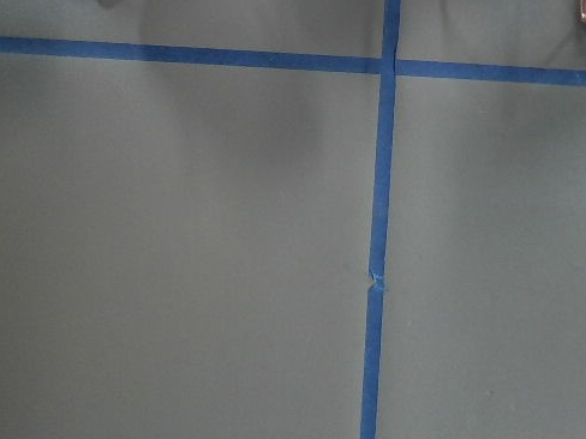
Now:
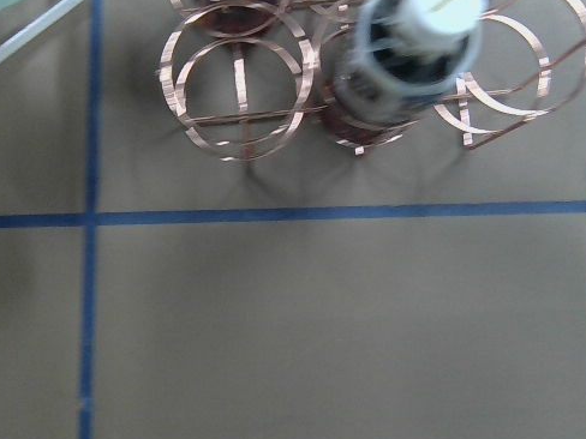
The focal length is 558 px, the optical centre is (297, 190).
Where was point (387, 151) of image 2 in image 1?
out of view
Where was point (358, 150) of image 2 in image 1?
out of view
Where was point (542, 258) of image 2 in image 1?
out of view
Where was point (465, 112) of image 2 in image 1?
out of view
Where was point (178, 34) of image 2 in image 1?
out of view
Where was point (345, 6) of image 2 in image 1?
out of view
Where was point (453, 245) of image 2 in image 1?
out of view
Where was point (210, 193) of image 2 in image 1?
[534, 46]
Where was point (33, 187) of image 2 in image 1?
[320, 22]
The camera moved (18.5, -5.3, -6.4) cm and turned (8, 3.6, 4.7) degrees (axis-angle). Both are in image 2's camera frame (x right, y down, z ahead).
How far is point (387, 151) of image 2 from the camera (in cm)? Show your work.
In image 1: out of view, so can't triangulate
Depth ≈ 43.7 cm
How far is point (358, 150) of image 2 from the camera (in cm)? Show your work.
In image 1: out of view, so can't triangulate
Depth ≈ 43.2 cm
